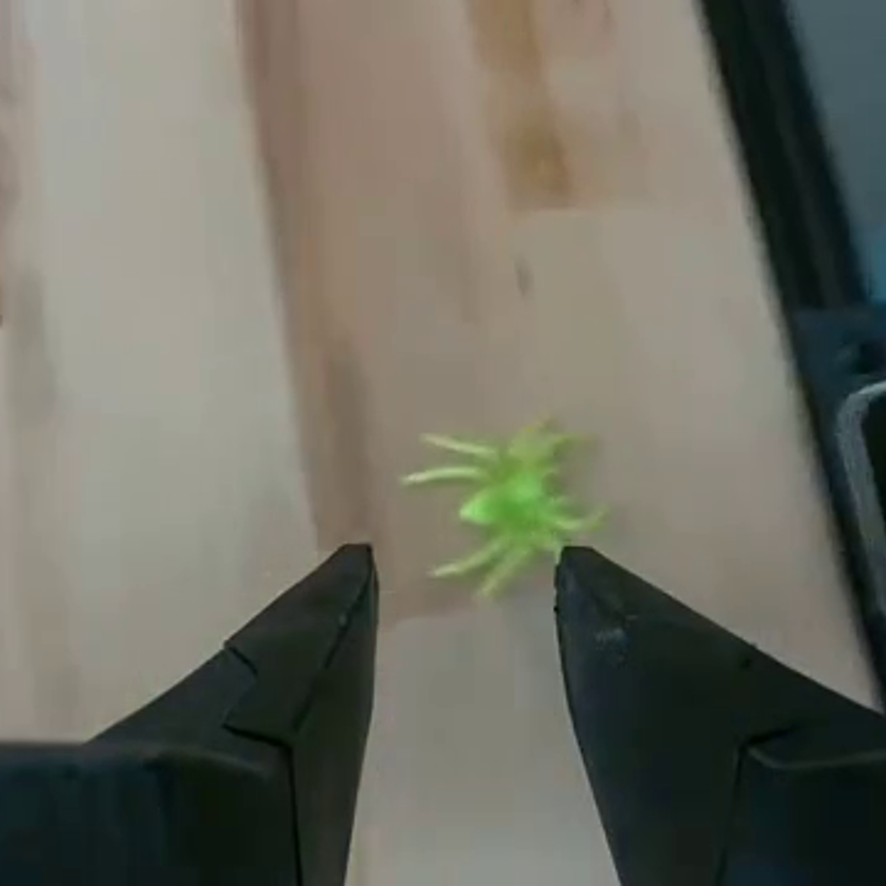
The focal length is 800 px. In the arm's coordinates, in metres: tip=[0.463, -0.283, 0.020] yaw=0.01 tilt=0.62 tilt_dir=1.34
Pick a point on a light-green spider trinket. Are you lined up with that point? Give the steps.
Light-green spider trinket: at (508, 503)
Where the gripper would land, going straight down: (438, 600)
Gap right in the picture ≈ 0.012 m
Gap up in the picture ≈ 0.017 m
Picture right, in the arm's axes = (cos(yaw), sin(yaw)) = (cos(0.01), sin(0.01)) = (1.000, 0.010)
Picture up, in the arm's axes = (-sin(yaw), cos(yaw)) = (-0.010, 1.000)
Move = gap right × picture right + gap up × picture up = 0.012 × (1.000, 0.010) + 0.017 × (-0.010, 1.000) = (0.012, 0.017) m
Goal = tip + move = (0.463, -0.283) + (0.012, 0.017) = (0.475, -0.266) m
Distance to move = √(0.012² + 0.017²) = 0.021 m
Lined up (within 0.02 m)? 0.021 ≥ 0.02, so no
